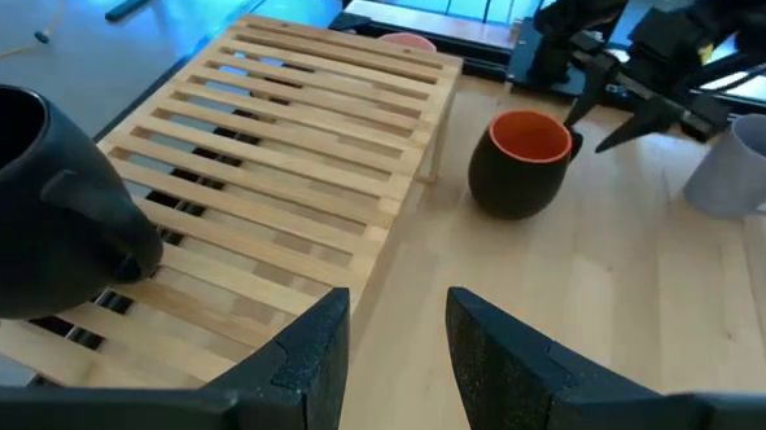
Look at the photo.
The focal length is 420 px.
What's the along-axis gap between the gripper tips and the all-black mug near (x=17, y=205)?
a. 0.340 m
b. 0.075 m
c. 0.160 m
b
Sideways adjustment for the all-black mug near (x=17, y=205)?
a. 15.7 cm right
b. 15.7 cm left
b
